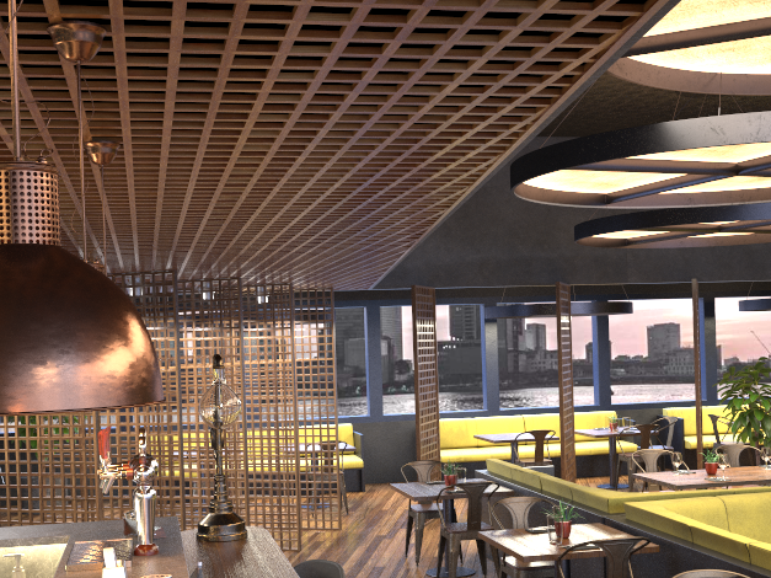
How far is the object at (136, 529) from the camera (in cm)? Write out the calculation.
Opposite edges: (124, 514), (165, 536)
Physical size ≈ 17.1 cm
Size in pixels = √((165 − 124)² + (536 − 514)²) = 47 px
Focal length ≈ 1090 px
Depth = focal length × physical size ÷ size in pixels = 1090 × 17.1 ÷ 47 = 396.6 cm
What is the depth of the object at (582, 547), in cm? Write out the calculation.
Opposite edges: (563, 547), (600, 547)
Physical size ≈ 22.9 cm
Size in pixels = 600 − 563 = 37 px
Depth = focal length × physical size ÷ size in pixels = 1090 × 22.9 ÷ 37 = 674.6 cm
